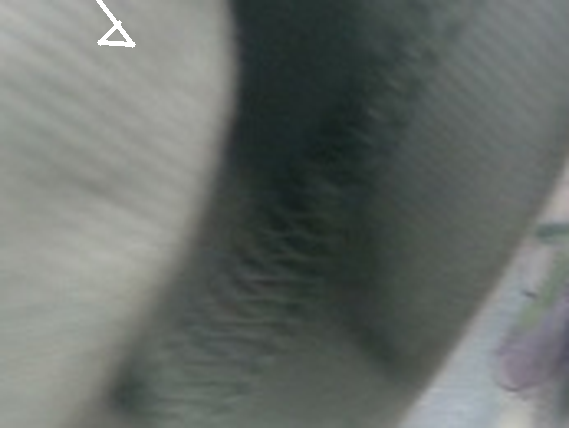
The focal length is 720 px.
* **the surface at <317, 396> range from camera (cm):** 8.3
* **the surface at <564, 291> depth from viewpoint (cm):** 8.8
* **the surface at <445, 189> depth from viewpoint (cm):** 7.8
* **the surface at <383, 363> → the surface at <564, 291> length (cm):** 2.4
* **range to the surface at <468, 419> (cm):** 8.8
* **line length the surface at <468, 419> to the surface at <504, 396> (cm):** 0.6
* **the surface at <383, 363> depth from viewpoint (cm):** 8.3
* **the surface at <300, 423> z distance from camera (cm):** 8.4
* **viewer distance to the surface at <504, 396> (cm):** 8.9
